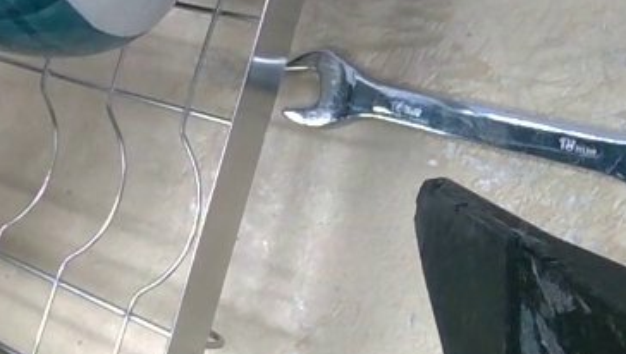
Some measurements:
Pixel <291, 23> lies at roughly 0.265 m from the camera.
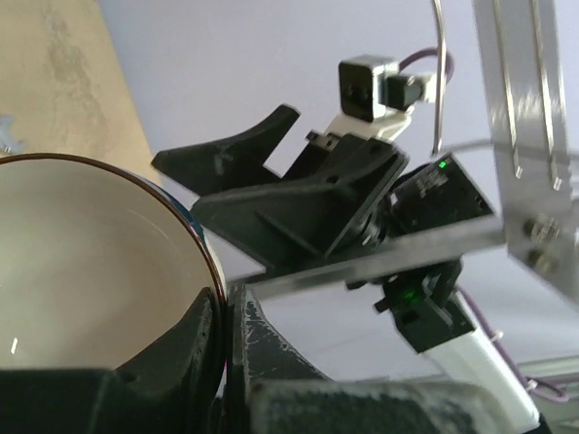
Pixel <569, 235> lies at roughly 0.193 m from the camera.
